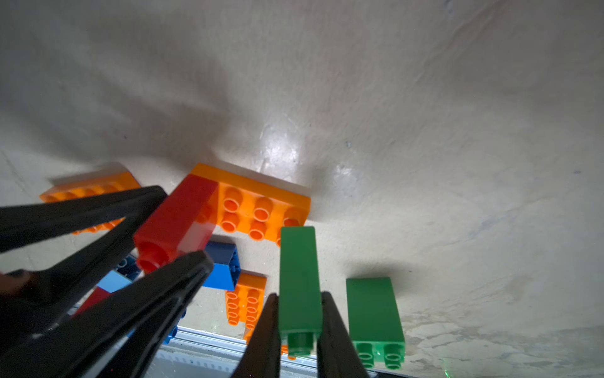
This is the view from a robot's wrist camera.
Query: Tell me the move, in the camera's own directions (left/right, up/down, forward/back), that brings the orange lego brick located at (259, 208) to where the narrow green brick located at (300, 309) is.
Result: Right by 0.8 inches, down by 1.2 inches, back by 1.3 inches.
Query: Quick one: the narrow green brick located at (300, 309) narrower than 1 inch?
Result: Yes.
